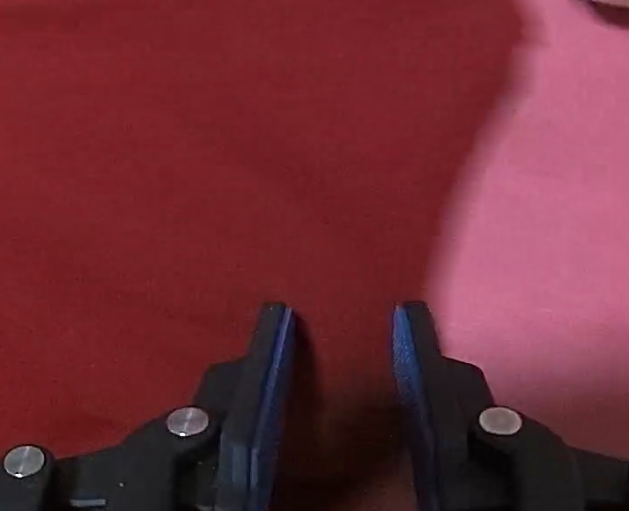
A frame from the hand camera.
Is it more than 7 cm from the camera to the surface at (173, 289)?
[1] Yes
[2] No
1
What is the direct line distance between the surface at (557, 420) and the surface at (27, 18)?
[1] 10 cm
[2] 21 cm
2
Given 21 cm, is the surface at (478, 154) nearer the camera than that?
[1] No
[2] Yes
2
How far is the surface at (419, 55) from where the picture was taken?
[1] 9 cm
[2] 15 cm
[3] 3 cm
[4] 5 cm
2
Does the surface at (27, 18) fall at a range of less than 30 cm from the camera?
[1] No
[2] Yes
2
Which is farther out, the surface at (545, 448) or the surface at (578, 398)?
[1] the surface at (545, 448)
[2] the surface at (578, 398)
2
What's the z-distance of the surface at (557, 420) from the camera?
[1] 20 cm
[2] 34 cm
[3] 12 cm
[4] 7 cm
3
